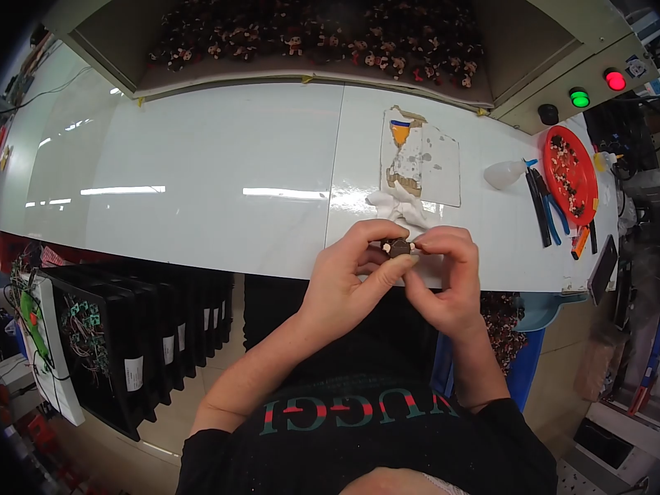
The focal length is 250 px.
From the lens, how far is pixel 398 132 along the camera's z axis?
0.278 metres

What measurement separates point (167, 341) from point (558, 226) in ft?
2.741

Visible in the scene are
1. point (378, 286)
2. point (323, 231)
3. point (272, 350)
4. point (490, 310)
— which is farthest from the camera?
point (490, 310)

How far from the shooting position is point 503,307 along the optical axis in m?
0.638

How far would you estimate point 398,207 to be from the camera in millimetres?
271

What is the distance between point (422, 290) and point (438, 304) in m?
0.022

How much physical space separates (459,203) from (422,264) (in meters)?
0.092

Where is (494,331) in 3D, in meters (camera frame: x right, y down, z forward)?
(0.504, 0.259, 0.629)

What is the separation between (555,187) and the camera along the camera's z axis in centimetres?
26.8

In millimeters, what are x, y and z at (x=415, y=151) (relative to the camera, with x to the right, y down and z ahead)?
(99, -114, 273)

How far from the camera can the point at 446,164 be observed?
0.924 feet

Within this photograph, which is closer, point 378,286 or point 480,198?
point 378,286

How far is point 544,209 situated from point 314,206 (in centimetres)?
34.1

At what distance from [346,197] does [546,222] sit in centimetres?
31.0

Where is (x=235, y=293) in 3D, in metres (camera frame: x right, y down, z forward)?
(-0.398, 0.191, 1.006)

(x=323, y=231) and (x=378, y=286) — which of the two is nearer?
(x=378, y=286)

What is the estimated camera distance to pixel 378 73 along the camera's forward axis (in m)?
0.264

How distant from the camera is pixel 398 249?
0.707 feet

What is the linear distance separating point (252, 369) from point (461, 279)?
0.767ft

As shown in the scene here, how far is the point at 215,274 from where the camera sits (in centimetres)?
78.7

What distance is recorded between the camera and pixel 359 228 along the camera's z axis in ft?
0.666

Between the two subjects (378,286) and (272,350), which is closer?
(378,286)

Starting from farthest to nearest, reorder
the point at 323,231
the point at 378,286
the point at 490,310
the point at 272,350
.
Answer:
the point at 490,310 → the point at 323,231 → the point at 272,350 → the point at 378,286
